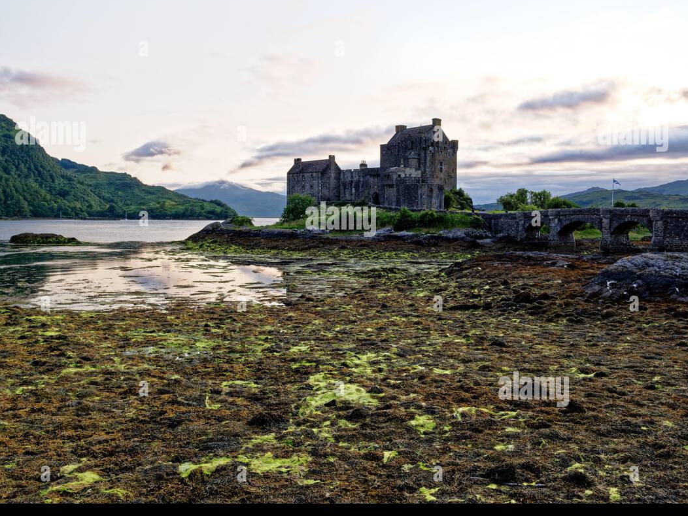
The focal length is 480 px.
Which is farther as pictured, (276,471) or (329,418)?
(329,418)

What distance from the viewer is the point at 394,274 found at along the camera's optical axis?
34769 mm

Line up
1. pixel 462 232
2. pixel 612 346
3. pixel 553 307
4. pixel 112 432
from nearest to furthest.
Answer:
pixel 112 432 < pixel 612 346 < pixel 553 307 < pixel 462 232

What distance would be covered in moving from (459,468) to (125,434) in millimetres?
5445

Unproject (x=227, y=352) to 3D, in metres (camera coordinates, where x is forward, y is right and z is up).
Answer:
(13.96, -3.38, -2.74)

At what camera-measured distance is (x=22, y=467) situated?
6.83 meters

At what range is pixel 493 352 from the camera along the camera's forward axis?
13.7 m

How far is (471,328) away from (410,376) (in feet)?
20.9

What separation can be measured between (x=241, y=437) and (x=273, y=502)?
2.30 m

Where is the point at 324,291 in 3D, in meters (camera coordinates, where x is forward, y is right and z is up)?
(27.47, -1.10, -1.91)

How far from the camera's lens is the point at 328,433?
26.9ft

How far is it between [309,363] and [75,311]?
43.4 ft

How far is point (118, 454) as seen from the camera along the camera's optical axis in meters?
7.27

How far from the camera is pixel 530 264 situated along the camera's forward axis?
3232 centimetres

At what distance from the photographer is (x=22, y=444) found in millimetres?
7689

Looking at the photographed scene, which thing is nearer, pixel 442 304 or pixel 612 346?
pixel 612 346

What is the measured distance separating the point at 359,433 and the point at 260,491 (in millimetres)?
2385

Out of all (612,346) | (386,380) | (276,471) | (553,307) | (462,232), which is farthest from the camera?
(462,232)

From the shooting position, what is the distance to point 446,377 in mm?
11308

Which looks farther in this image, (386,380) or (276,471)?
(386,380)

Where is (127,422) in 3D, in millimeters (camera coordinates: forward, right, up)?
(8651, -3908, -2959)

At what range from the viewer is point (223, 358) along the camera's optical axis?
520 inches
